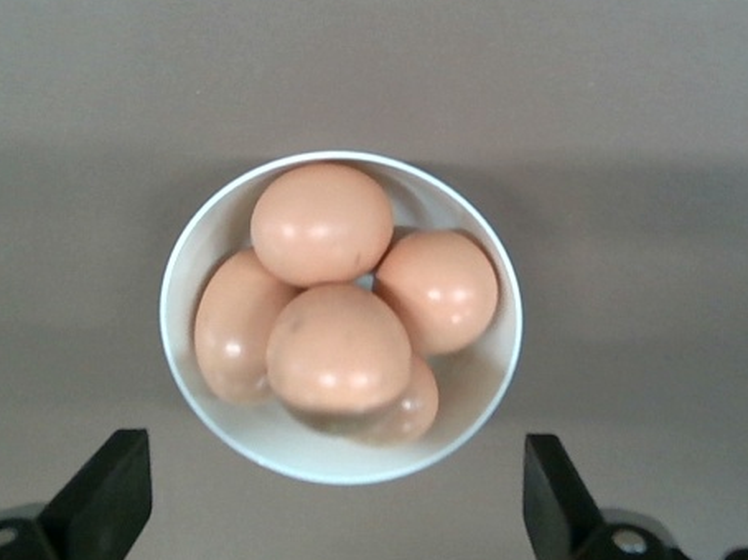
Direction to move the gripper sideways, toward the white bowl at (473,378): right.
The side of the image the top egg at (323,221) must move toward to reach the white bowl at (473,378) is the right.
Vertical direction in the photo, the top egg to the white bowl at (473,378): down.
